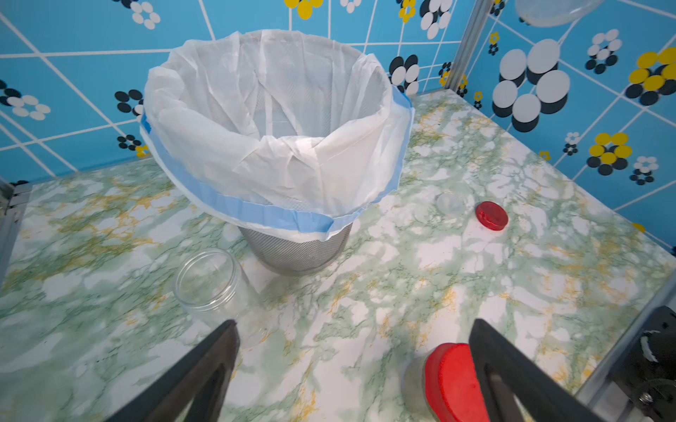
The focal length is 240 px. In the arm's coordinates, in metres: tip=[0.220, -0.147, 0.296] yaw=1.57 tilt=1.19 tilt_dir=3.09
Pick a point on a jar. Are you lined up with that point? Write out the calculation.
Jar: at (214, 292)
Spot straight below the gripper: (326, 392)
Offset right in the image ~ -0.106 m
Offset up in the image ~ 0.054 m
Image right, in the arm's axes = (cos(yaw), sin(yaw)) = (cos(1.57), sin(1.57)) = (0.001, 1.000)
Image up, in the arm's axes = (-sin(yaw), cos(yaw)) = (-1.000, 0.001)
Move = offset right * image right + offset up * image up = -0.106 * (0.001, 1.000) + 0.054 * (-1.000, 0.001) = (-0.054, -0.106) m
Target = tip + move = (0.220, -0.147) + (-0.054, -0.106) = (0.166, -0.253) m
Distance to move = sqrt((-0.054)**2 + (-0.106)**2) = 0.119 m
Lined up (within 0.02 m)? 0.119 >= 0.02, so no
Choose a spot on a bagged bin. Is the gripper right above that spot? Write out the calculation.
Bagged bin: at (278, 119)
Spot straight below the gripper: (326, 392)
Offset right in the image ~ -0.104 m
Offset up in the image ~ 0.325 m
Image right, in the arm's axes = (cos(yaw), sin(yaw)) = (cos(1.57), sin(1.57)) = (0.001, 1.000)
Image up, in the arm's axes = (-sin(yaw), cos(yaw)) = (-1.000, 0.001)
Move = offset right * image right + offset up * image up = -0.104 * (0.001, 1.000) + 0.325 * (-1.000, 0.001) = (-0.325, -0.104) m
Target = tip + move = (0.220, -0.147) + (-0.325, -0.104) = (-0.105, -0.251) m
Distance to move = sqrt((-0.325)**2 + (-0.104)**2) = 0.341 m
Lined up (within 0.02 m)? 0.341 >= 0.02, so no
